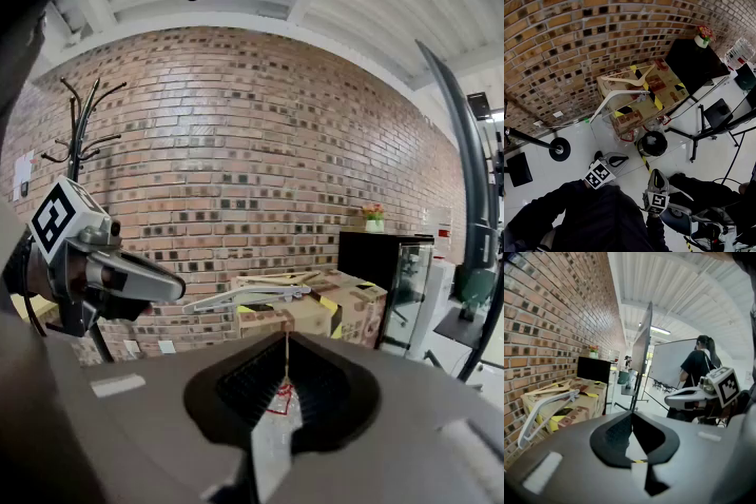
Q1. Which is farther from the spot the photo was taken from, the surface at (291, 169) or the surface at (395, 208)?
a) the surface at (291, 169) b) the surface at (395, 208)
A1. b)

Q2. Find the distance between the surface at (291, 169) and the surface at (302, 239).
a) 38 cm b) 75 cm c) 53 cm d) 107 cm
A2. a)

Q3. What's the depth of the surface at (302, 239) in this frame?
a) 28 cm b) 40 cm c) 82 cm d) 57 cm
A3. c)

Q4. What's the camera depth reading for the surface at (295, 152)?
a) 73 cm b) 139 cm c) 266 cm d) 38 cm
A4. a)

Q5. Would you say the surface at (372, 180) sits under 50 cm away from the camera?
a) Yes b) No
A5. b)

